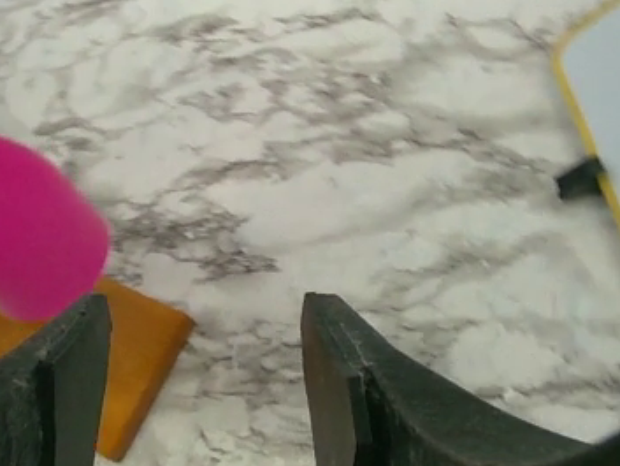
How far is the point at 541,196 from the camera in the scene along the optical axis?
50.3 centimetres

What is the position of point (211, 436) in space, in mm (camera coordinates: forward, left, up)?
(495, 71, -146)

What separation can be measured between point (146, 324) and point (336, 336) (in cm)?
43.9

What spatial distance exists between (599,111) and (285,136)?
0.24 meters

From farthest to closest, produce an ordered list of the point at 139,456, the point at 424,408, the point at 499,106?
1. the point at 499,106
2. the point at 139,456
3. the point at 424,408

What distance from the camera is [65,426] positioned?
105 millimetres

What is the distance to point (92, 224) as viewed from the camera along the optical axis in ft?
1.23

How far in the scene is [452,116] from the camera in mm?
554

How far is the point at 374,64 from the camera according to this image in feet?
1.97

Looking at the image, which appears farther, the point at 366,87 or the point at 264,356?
the point at 366,87

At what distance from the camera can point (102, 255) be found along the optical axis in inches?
15.10

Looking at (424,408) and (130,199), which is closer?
(424,408)

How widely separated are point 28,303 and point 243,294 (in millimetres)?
203

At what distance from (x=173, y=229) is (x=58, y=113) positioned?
221mm

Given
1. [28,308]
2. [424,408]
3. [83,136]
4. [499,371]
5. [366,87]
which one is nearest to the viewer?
[424,408]

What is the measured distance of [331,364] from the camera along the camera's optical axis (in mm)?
108

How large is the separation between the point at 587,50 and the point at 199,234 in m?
0.32

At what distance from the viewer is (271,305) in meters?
0.53

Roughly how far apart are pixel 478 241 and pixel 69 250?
284 mm

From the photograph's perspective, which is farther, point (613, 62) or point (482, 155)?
point (482, 155)

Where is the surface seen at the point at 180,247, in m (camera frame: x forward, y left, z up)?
(0.577, 0.110, -0.012)

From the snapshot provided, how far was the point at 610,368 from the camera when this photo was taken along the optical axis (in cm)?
44.0

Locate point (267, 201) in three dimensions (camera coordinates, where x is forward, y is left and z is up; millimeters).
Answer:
(570, 36, 26)
